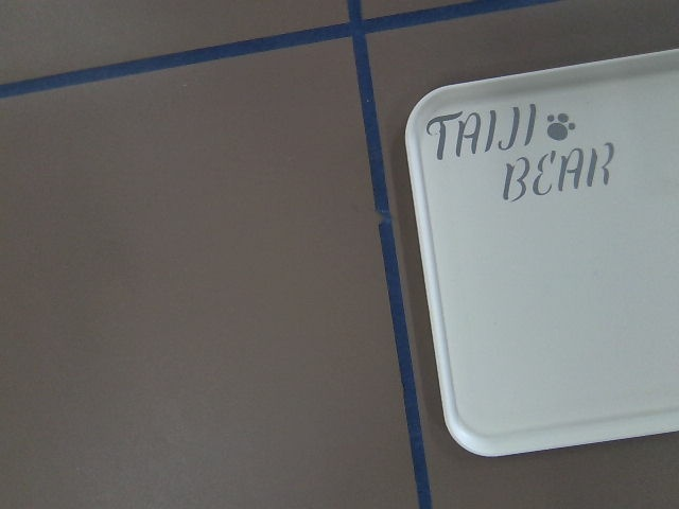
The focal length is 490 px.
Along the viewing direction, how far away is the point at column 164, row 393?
37.8 centimeters.
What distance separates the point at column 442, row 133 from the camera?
35.6 centimeters.
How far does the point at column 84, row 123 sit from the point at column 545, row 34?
34.2 centimeters.
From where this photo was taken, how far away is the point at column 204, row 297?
37.2 centimeters.
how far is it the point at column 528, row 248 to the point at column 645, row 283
8.7 centimeters.
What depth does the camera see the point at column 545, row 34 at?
34.9 centimeters.
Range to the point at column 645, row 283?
35.6 centimeters.
